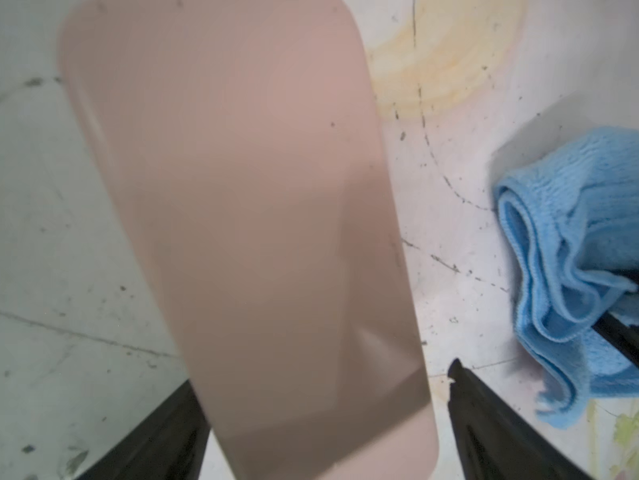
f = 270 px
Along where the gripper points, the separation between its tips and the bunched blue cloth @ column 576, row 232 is 5.3 centimeters.
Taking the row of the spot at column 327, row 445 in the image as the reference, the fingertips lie above it.
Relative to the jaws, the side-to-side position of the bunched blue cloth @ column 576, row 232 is 11.7 centimeters right.
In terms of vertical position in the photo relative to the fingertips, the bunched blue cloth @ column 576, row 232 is further up.
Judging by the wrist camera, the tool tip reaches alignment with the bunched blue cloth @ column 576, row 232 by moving up.
